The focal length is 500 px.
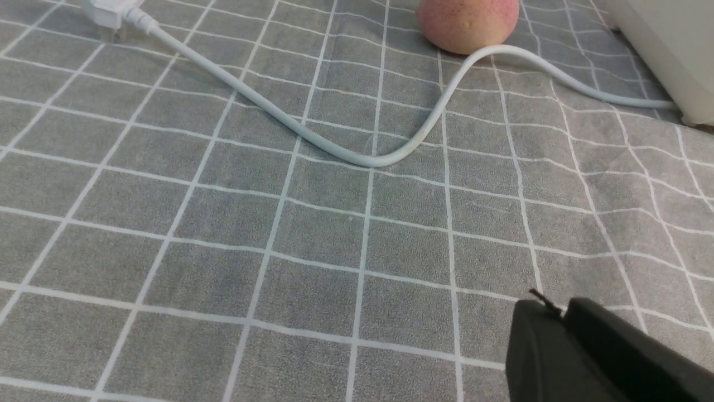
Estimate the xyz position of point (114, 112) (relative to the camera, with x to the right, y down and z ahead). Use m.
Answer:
(-0.143, -0.055, 0.295)

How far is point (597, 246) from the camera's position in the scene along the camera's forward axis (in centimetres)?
29.9

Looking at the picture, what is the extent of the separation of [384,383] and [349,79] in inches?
9.07

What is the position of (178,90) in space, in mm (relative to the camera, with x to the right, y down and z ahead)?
(-115, -74, 320)

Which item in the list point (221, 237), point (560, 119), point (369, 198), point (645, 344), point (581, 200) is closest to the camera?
point (645, 344)

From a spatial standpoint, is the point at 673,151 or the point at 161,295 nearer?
the point at 161,295

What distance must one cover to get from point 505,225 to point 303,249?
123mm

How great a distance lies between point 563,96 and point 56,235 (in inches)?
14.60

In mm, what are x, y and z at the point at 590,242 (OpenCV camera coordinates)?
(137, 21, 301)

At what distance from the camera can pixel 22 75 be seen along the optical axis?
302 millimetres

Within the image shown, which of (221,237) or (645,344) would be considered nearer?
(645,344)

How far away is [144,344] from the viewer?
20.5 cm

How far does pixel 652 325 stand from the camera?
10.39 inches

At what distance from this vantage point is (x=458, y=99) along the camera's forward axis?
0.381m

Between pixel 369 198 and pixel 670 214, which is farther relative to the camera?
pixel 670 214

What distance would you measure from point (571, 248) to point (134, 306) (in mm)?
234

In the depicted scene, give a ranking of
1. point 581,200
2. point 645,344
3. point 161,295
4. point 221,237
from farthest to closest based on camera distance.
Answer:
point 581,200 > point 221,237 > point 161,295 > point 645,344

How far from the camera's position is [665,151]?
0.388 metres

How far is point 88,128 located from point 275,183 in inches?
4.26

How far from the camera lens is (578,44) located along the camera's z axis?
0.494 metres

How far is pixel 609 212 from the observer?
324mm

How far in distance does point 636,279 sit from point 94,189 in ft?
0.963

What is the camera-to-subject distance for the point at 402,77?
1.269 feet
